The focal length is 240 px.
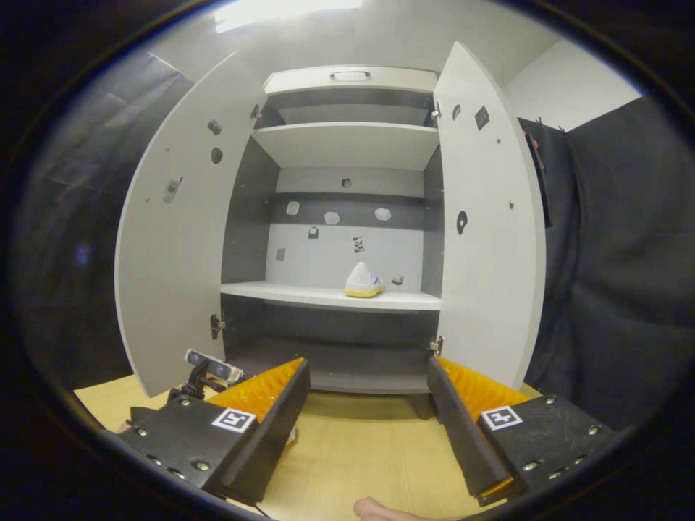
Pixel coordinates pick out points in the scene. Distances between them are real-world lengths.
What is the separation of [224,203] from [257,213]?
20.7cm

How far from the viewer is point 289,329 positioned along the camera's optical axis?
27.71 inches

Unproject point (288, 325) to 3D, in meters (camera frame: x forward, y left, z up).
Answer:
(0.704, 0.194, -0.235)

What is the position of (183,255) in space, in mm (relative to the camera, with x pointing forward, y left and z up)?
(342, 297, 13)

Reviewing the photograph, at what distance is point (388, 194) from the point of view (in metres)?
0.745

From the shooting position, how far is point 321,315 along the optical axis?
701 millimetres

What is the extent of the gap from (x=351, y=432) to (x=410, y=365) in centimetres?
22.4

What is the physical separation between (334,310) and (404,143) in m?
0.599

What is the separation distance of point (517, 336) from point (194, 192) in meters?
0.539

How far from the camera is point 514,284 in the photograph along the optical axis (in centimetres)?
19.0

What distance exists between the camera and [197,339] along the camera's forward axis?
0.367m

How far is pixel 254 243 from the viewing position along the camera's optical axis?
0.666 meters

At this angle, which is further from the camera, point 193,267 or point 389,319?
point 389,319

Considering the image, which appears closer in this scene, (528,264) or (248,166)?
(528,264)

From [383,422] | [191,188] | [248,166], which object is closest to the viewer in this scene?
[191,188]

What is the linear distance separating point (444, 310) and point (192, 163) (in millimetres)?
562

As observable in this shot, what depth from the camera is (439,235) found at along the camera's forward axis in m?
0.498

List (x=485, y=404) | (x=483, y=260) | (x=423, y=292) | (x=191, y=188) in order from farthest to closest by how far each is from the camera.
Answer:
(x=423, y=292) > (x=191, y=188) > (x=483, y=260) > (x=485, y=404)

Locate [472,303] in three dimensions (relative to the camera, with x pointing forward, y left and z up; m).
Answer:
(0.283, -0.173, -0.068)

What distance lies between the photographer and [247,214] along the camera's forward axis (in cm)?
60.7

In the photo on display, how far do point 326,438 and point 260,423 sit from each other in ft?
1.385

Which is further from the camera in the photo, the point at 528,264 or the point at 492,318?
the point at 492,318

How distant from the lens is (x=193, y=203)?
351 mm
